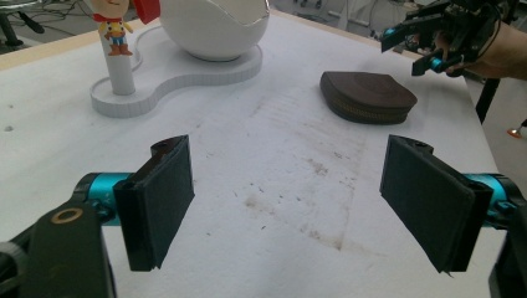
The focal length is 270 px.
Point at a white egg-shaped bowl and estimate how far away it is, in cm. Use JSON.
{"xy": [214, 24], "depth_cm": 28.4}
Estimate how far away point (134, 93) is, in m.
0.26
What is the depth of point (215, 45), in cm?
30.5
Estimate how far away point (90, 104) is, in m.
0.26
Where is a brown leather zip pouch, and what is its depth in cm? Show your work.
Pixel: (368, 94)
Edges: (324, 96), (417, 100)
Apparent size = sqrt((417 - 324)^2 + (100 - 96)^2) = 93 px
Real size: about 11.2 cm
Depth = focal length * real size / apparent size = 270 * 11.2 / 93 = 32.5 cm
